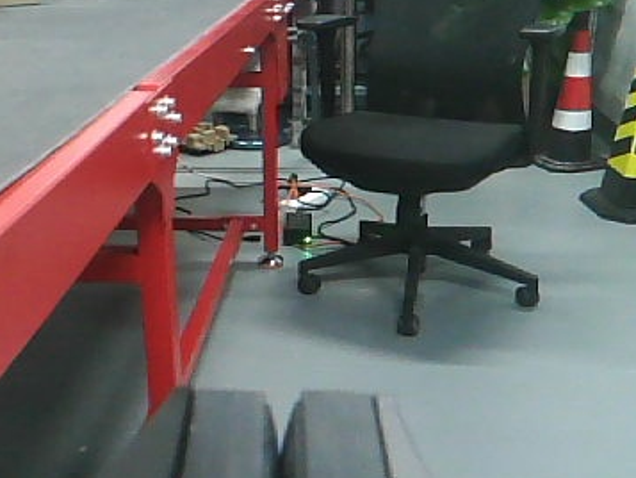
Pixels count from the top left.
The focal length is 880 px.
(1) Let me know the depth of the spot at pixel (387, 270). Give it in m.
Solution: 2.587
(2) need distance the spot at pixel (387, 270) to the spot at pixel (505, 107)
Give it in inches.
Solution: 22.1
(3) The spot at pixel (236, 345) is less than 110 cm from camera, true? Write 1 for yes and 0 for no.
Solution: 0
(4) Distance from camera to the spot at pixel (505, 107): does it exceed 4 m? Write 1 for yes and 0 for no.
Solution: 0
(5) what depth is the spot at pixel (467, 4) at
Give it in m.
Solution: 2.408
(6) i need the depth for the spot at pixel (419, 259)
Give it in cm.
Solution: 233.1
